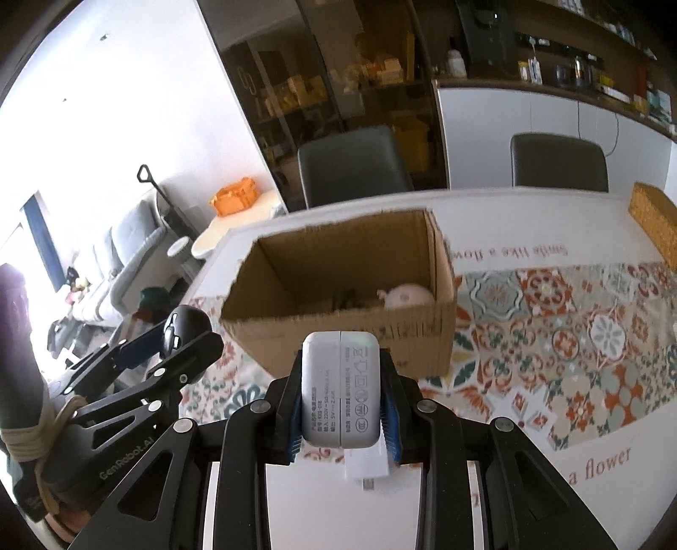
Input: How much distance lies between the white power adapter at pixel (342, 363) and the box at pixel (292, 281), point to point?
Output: ~319 millimeters
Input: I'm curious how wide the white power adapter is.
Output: ~26 millimeters
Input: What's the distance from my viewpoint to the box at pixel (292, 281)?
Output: ~393 millimeters
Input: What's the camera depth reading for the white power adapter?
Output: ~86 millimeters
